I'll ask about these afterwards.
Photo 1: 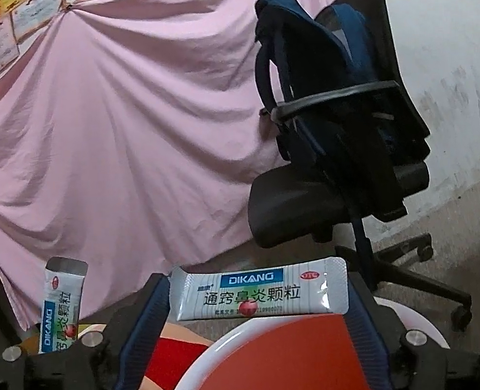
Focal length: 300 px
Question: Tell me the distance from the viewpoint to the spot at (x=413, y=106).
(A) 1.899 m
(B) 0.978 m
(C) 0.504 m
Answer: (C)

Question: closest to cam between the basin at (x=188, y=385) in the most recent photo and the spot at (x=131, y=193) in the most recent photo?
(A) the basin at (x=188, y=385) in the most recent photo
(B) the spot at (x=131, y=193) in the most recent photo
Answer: (A)

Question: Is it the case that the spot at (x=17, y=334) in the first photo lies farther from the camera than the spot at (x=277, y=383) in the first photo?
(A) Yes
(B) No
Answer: (A)

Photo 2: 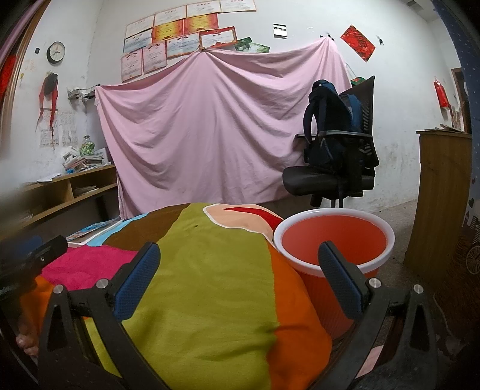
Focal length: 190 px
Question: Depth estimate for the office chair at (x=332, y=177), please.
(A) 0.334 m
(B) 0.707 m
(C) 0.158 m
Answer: (B)

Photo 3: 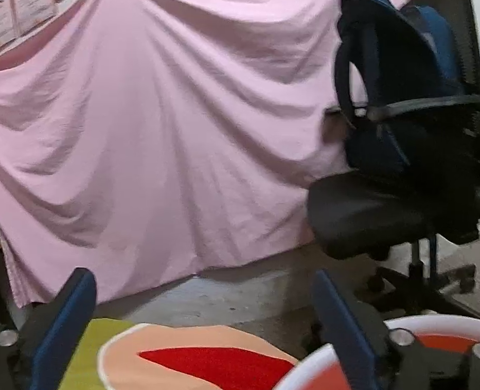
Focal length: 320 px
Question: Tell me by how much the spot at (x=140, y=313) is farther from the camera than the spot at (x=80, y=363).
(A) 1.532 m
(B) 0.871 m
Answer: (B)

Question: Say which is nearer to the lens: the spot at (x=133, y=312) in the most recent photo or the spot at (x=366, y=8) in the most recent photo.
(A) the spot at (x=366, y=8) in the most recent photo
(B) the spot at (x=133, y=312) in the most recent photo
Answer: (A)

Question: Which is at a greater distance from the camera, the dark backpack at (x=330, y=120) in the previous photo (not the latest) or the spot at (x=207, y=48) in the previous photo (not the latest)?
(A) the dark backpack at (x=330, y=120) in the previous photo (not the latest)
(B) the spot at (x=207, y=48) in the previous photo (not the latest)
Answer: (B)

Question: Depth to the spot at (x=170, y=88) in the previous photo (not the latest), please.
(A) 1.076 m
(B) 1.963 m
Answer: (A)

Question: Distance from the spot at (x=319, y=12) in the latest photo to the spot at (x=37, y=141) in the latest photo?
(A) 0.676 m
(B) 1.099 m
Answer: (B)

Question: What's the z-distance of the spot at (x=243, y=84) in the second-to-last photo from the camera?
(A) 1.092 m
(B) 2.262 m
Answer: (A)

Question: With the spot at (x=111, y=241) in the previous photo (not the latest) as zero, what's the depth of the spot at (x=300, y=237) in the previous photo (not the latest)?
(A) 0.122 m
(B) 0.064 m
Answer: (A)

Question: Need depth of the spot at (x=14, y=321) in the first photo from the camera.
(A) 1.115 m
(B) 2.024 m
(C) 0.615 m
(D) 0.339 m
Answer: (A)

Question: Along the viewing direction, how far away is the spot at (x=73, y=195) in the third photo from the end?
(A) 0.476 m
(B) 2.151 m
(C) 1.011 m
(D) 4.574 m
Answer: (C)

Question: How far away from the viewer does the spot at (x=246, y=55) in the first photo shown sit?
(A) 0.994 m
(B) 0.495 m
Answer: (A)

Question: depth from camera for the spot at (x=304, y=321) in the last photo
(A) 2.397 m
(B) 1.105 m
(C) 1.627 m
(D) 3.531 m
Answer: (B)

